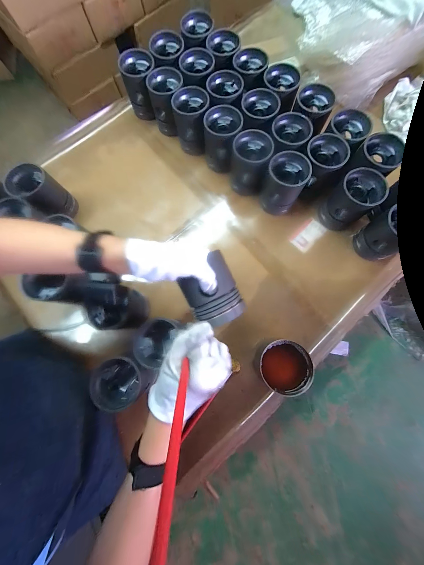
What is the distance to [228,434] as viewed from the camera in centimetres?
40.9

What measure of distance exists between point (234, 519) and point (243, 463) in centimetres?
33.0

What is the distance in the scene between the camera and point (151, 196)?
540 mm

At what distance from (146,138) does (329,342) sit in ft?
2.470

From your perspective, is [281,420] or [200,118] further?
[281,420]

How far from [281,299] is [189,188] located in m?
0.390

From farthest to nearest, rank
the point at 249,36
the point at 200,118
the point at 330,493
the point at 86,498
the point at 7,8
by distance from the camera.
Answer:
the point at 330,493 > the point at 7,8 > the point at 249,36 > the point at 200,118 > the point at 86,498

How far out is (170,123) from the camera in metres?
0.553

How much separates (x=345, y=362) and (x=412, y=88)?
1304 mm

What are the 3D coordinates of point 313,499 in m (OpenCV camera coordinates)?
(0.609, 1.298, 1.165)

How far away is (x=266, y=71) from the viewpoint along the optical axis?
1.590 feet

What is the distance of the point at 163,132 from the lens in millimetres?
584

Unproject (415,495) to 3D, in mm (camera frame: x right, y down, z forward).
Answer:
(1222, 1280, 1169)

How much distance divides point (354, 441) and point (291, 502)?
0.573 meters

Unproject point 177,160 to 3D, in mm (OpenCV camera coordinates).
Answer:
(-99, -354, 565)

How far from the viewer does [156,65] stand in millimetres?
515

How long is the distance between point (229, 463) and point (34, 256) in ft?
5.209

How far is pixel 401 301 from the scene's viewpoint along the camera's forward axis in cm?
121.1

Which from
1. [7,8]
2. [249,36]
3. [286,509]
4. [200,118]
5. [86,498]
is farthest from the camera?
[286,509]

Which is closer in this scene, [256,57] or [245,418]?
[245,418]

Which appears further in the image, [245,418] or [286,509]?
[286,509]

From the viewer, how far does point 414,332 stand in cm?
126.0

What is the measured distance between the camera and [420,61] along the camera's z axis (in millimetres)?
579
